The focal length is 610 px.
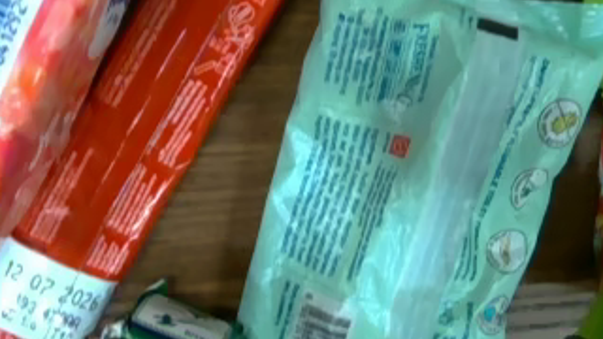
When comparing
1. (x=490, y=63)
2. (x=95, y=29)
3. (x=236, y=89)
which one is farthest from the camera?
(x=236, y=89)

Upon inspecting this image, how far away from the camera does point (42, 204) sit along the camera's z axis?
150mm

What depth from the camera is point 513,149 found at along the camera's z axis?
14.9cm

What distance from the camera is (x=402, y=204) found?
148 mm

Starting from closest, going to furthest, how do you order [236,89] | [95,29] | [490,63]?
[95,29] < [490,63] < [236,89]

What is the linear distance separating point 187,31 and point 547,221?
0.415ft

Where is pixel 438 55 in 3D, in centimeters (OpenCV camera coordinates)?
(3.3, -2.7, 14.3)

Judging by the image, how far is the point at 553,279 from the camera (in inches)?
7.81

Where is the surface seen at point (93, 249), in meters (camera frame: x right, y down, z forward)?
(-0.051, 0.020, 0.155)

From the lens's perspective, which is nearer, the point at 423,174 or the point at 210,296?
the point at 423,174

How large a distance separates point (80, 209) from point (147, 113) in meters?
0.028

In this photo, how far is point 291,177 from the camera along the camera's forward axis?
0.160 meters

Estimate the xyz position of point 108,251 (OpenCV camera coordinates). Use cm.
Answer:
(-4.8, 2.0, 15.6)

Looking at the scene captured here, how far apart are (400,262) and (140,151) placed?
7.0 centimetres

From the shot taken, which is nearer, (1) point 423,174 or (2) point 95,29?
(2) point 95,29

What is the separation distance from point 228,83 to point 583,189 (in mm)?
120

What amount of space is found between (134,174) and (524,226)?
102 millimetres

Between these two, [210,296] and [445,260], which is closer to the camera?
[445,260]

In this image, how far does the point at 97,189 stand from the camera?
0.499 ft

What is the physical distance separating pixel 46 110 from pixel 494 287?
4.56 inches

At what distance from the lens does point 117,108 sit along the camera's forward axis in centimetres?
14.9

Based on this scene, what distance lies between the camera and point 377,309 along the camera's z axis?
15.6cm

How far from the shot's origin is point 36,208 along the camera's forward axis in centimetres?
15.0
